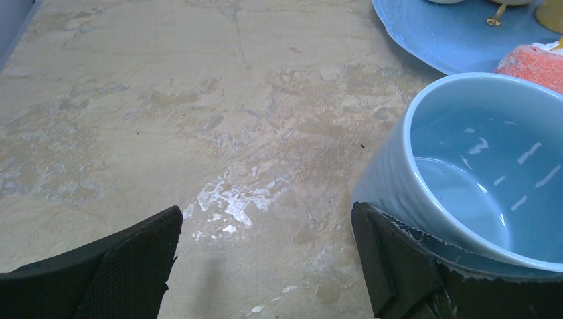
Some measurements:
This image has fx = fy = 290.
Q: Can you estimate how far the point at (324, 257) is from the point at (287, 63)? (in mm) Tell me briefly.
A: Taking depth into account, the point at (287, 63) and the point at (324, 257) are 181 mm apart.
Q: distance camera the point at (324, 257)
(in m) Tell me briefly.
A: The z-distance from the camera to the point at (324, 257) is 0.182 m.
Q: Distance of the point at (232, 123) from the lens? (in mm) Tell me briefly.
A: Seen from the camera, the point at (232, 123) lies at a depth of 236 mm.
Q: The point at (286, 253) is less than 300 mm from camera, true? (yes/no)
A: yes
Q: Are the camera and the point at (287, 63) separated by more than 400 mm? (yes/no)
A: no
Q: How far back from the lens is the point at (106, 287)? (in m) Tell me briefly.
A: The distance between the lens and the point at (106, 287) is 0.086 m.
